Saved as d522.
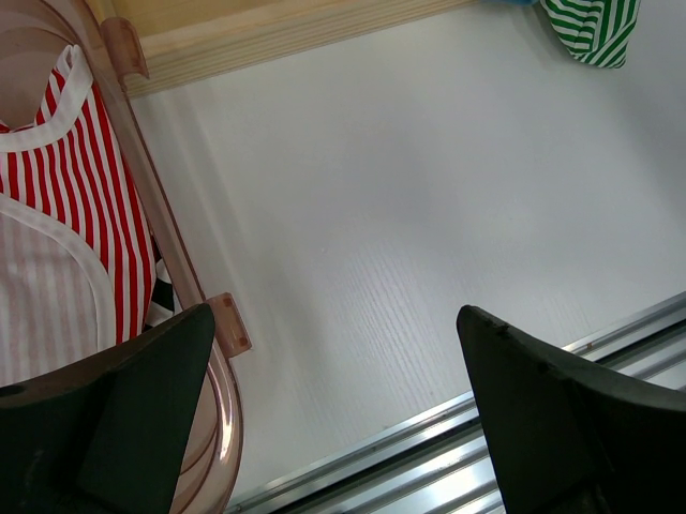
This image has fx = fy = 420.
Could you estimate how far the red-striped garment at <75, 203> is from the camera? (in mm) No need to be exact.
285
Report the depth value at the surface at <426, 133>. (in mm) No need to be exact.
384
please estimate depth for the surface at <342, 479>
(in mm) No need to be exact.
351
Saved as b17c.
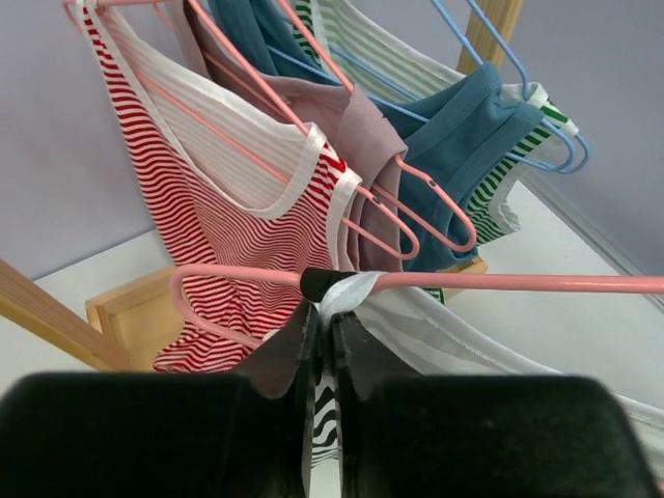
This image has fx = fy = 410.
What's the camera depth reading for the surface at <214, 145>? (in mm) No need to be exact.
370
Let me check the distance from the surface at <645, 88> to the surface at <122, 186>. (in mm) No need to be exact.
805
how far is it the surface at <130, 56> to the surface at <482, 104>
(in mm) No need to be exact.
299
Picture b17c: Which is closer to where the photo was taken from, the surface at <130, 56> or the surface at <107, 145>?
surface at <130, 56>
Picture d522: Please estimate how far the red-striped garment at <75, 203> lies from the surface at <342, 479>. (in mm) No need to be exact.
297
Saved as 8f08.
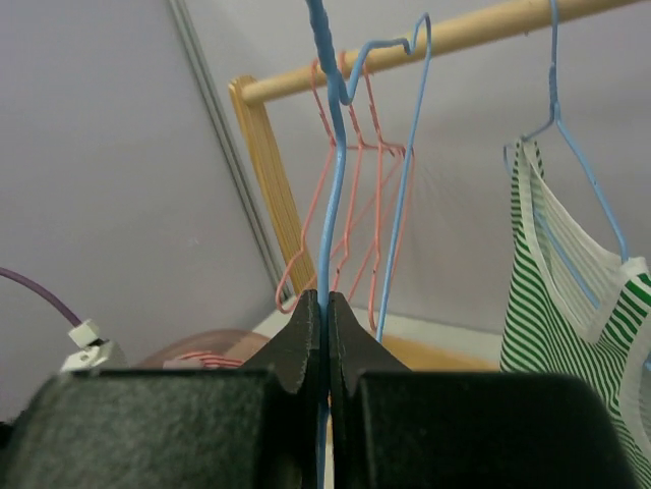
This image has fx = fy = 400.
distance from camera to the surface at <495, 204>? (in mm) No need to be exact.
670
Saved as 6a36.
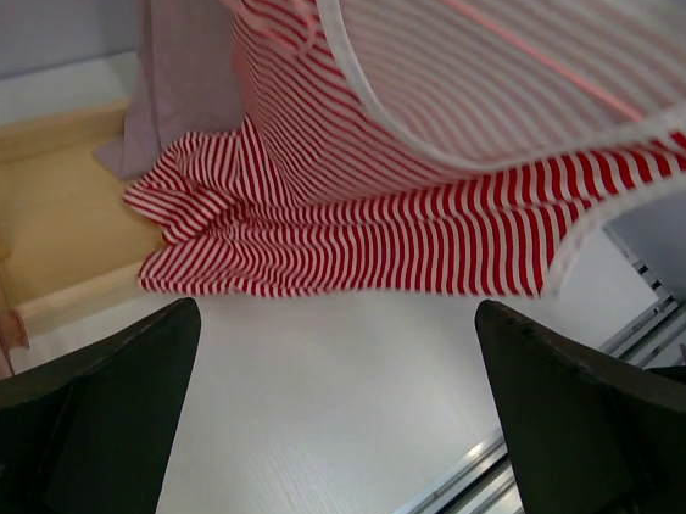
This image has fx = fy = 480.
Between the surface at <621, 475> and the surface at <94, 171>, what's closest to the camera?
surface at <621, 475>
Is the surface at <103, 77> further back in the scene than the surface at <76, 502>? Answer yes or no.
yes
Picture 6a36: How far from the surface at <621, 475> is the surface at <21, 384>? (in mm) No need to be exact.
102
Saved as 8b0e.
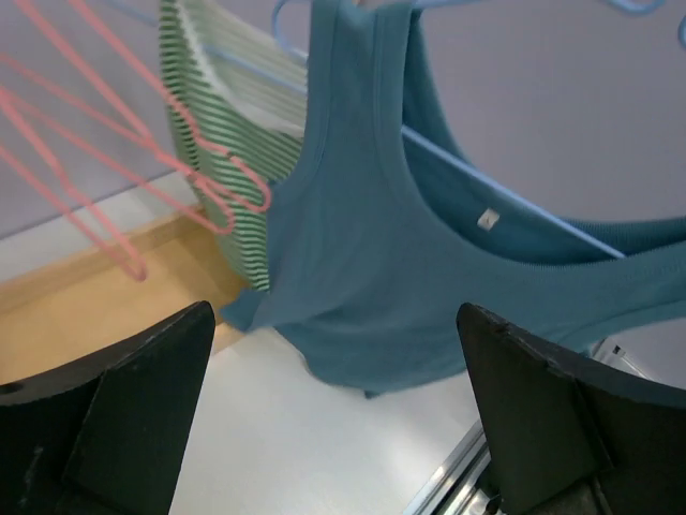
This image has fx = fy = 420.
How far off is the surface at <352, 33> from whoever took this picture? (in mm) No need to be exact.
240
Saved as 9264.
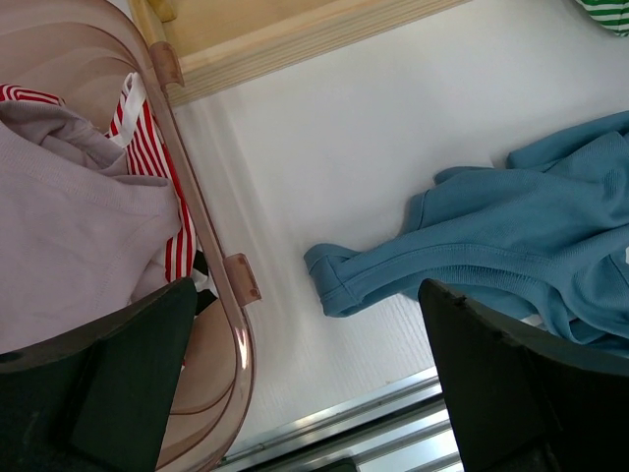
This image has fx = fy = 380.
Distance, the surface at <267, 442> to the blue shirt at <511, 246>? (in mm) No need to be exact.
290
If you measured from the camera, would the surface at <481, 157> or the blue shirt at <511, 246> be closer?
blue shirt at <511, 246>
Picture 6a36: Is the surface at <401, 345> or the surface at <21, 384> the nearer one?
surface at <21, 384>
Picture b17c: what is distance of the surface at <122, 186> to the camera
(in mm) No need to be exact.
627
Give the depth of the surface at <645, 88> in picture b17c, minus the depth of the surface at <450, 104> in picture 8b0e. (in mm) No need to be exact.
-203
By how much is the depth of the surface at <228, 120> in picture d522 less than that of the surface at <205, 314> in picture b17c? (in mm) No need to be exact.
238
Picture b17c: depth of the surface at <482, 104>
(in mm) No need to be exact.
289
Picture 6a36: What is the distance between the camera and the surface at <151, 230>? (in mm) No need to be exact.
570
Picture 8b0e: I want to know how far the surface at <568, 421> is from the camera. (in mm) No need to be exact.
80
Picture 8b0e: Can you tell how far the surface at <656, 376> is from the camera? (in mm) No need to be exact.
763
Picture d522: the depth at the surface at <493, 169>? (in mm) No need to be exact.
387
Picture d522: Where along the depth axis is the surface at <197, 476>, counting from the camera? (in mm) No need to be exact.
269
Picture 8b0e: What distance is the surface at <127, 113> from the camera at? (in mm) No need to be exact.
646
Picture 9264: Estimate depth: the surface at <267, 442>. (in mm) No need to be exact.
367
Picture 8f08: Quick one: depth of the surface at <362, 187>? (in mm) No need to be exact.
823
